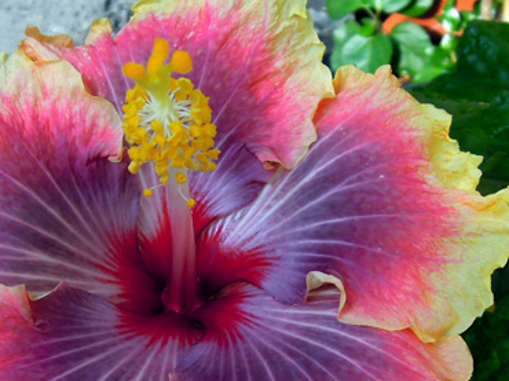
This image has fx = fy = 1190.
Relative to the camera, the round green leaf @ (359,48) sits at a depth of 52.4 cm.
